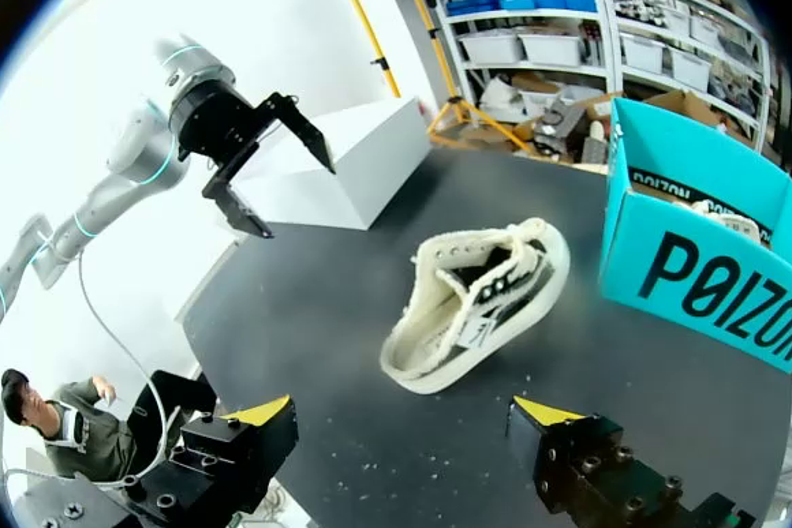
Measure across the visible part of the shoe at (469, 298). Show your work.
True span: about 13.8 cm
Edge pixels: (426, 239), (503, 345)
Apparent span = sqrt((503 - 426)^2 + (345 - 239)^2) = 131 px
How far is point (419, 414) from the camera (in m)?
0.295
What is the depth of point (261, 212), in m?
0.650
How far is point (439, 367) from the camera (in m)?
0.279
